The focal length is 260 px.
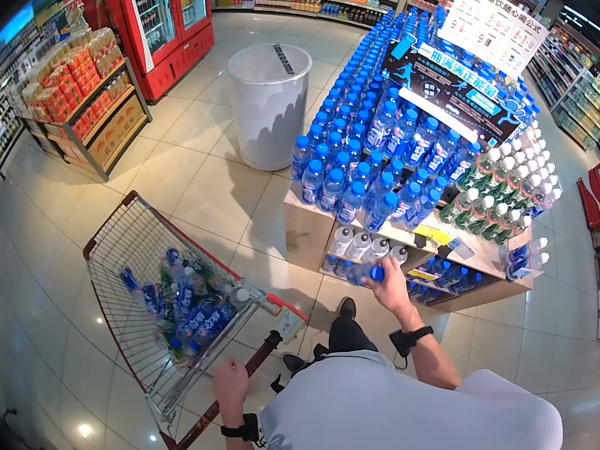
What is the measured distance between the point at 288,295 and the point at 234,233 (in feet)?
1.73

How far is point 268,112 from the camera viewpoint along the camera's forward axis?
4.339 feet

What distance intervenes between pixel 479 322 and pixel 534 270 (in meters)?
0.93

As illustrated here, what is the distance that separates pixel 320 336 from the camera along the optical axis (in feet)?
4.54

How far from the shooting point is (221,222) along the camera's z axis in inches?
64.79

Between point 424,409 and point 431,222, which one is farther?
point 431,222

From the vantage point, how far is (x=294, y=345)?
136.9cm

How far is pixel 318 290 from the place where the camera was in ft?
5.10

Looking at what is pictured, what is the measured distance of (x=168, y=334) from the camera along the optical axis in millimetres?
813

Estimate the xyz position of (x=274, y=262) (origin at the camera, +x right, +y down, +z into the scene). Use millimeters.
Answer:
(-160, 227, 1573)

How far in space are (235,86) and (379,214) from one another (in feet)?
3.32

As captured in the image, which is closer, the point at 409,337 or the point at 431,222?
the point at 409,337

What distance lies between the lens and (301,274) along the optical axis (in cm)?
161.2

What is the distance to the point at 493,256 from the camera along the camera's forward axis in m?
0.85

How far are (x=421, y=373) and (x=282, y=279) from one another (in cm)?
118.3

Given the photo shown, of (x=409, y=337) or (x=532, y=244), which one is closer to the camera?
(x=409, y=337)

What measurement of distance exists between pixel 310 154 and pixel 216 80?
207.4 centimetres

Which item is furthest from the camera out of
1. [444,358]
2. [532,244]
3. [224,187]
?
[224,187]

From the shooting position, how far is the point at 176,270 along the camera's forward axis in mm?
1005

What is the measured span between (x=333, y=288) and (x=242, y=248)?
614 mm

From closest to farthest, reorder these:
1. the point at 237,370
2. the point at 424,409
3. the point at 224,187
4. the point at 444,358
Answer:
the point at 424,409
the point at 444,358
the point at 237,370
the point at 224,187

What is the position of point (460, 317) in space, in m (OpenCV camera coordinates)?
(1.071, 0.636, 1.429)

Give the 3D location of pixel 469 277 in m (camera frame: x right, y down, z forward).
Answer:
(0.776, 0.247, 0.991)
